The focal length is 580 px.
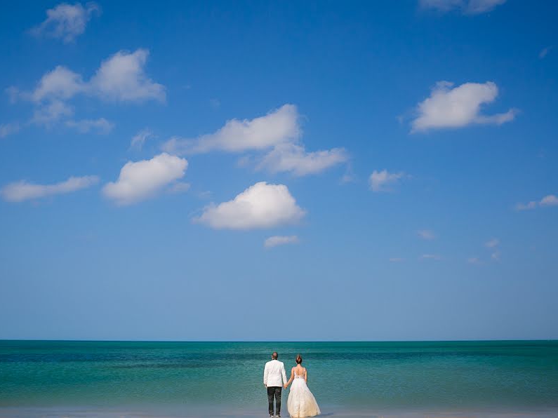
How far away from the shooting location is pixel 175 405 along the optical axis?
22048mm

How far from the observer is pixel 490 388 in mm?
28586

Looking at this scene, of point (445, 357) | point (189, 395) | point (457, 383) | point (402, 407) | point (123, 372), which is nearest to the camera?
point (402, 407)

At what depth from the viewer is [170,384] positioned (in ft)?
104

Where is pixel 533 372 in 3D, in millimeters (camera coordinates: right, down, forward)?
(18158, 11630, 40726)

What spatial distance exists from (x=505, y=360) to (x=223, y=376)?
125 feet

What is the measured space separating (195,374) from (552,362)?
36638 mm

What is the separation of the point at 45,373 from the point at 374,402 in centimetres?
2943

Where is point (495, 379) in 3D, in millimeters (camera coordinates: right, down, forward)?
(12886, 10187, 34106)

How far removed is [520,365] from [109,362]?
41.8 m

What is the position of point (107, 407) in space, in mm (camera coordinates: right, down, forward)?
(-6318, 7318, 21389)

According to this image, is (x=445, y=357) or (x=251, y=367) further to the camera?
(x=445, y=357)

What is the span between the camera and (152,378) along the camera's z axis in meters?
37.1

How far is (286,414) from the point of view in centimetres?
1800

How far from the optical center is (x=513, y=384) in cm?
3061

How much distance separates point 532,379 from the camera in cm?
3354

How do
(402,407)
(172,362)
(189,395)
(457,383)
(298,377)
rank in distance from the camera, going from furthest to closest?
(172,362), (457,383), (189,395), (402,407), (298,377)

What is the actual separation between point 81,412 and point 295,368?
8292 millimetres

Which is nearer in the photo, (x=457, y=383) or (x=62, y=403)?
(x=62, y=403)

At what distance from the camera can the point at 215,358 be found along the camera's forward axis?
72852 millimetres

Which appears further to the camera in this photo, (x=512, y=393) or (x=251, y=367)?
(x=251, y=367)

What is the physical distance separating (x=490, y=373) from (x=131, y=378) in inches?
963

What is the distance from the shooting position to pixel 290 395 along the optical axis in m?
16.4
